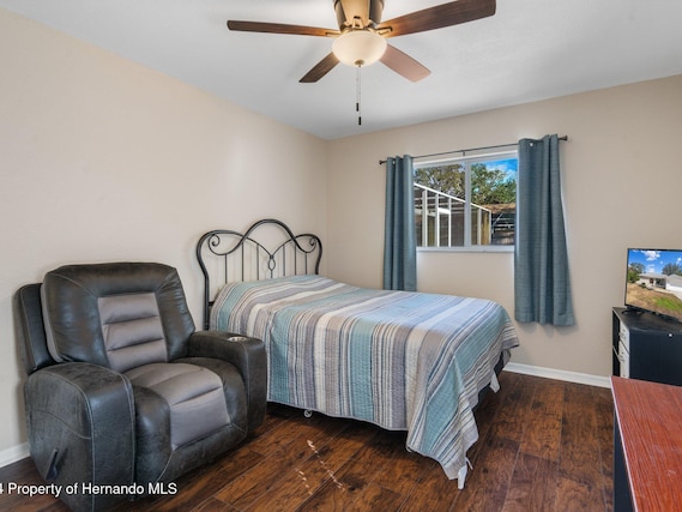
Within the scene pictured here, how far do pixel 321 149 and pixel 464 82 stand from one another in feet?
6.76

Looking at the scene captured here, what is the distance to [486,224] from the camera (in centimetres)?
365

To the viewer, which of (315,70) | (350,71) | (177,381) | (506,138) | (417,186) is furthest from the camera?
(417,186)

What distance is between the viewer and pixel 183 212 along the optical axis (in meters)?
2.93

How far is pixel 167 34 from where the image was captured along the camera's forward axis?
2.25 m

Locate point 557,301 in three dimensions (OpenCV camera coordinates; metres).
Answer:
(1.91, 0.40, 3.13)

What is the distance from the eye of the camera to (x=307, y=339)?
244 centimetres

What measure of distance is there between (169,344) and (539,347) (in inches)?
124

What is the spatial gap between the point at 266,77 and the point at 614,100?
9.48ft

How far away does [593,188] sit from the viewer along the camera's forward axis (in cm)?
307

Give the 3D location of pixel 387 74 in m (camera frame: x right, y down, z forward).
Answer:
(0.36, -1.41, 2.77)

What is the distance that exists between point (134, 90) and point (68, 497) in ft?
8.19

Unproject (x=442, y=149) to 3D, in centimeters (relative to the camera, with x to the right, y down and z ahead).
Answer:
(108, -113, 378)

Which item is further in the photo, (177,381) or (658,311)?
(658,311)

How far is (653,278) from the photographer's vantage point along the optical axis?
239cm

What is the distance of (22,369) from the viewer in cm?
208

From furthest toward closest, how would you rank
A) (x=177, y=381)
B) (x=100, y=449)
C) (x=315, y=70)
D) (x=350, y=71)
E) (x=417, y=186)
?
(x=417, y=186) > (x=350, y=71) > (x=315, y=70) > (x=177, y=381) > (x=100, y=449)

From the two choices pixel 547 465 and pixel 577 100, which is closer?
pixel 547 465

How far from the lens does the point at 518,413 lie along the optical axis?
2589mm

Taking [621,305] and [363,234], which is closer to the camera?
[621,305]

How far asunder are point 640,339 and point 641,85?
2.13 m

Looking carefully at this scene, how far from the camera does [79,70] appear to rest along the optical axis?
2.31 meters

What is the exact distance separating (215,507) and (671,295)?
290 cm
